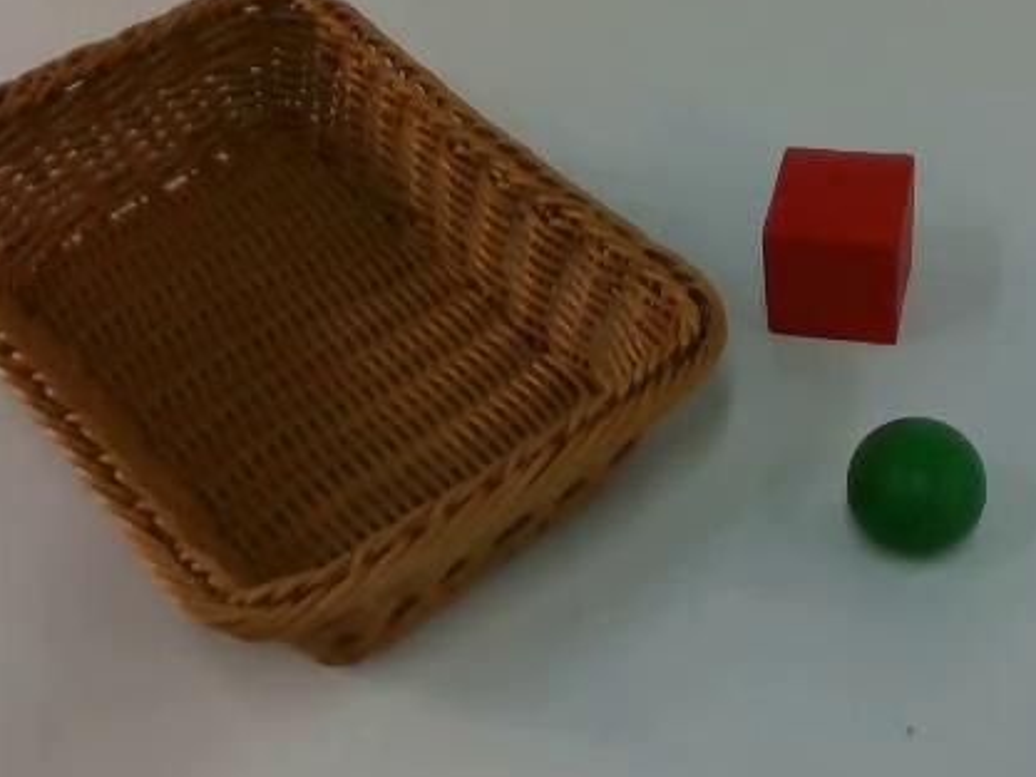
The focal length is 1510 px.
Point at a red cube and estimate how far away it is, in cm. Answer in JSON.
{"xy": [838, 242], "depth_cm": 50.7}
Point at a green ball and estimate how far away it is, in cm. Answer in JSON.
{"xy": [920, 485], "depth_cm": 45.5}
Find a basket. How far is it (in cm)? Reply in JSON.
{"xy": [672, 356], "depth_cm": 46.2}
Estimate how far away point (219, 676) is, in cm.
46.8
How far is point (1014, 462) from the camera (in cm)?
50.3
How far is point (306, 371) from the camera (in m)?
0.538
